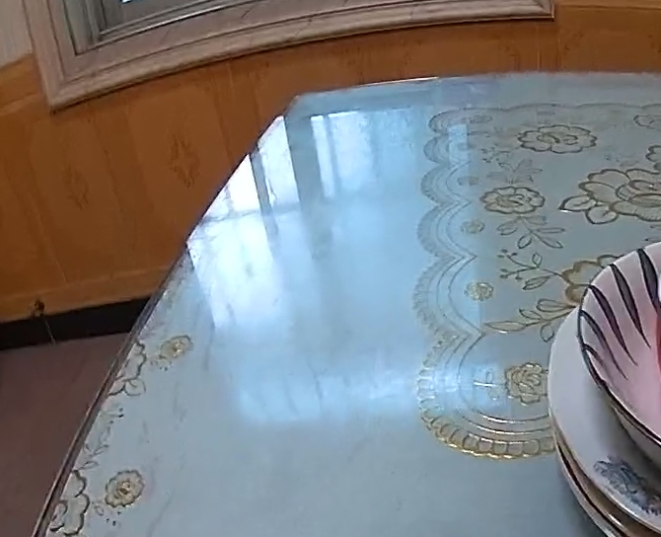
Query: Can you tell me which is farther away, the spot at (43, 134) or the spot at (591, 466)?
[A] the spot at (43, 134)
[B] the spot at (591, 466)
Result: A
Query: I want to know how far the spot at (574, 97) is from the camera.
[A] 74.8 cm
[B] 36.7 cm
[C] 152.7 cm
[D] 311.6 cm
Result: A
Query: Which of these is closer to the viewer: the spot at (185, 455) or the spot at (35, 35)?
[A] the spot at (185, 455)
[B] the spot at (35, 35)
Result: A
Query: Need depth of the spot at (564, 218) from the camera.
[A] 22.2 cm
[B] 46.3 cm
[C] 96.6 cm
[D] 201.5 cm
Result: B
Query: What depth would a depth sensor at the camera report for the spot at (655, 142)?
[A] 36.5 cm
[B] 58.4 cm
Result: B
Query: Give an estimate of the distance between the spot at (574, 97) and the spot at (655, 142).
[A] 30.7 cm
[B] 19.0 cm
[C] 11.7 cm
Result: B
